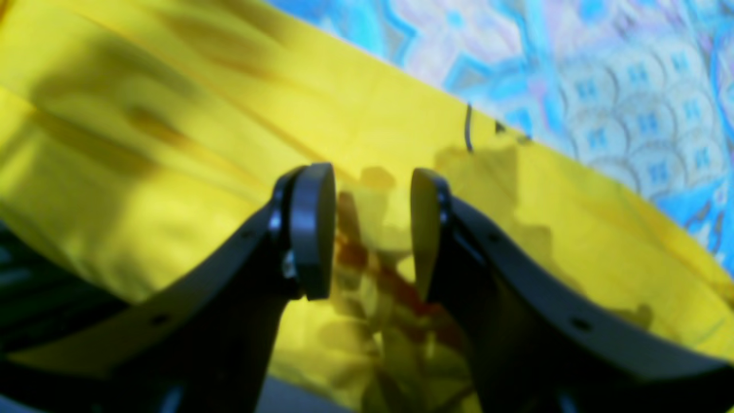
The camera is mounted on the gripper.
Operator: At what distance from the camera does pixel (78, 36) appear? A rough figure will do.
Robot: About 18 centimetres.
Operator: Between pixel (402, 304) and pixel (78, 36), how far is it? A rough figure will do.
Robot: About 24 centimetres.
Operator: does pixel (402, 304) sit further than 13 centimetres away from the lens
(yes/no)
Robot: Yes.
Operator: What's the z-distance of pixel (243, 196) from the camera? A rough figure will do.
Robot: About 18 centimetres.
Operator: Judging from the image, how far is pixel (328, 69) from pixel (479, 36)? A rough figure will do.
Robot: About 9 centimetres.
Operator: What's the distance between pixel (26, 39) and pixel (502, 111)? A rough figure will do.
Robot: About 28 centimetres.
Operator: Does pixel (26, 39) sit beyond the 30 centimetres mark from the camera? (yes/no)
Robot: No.
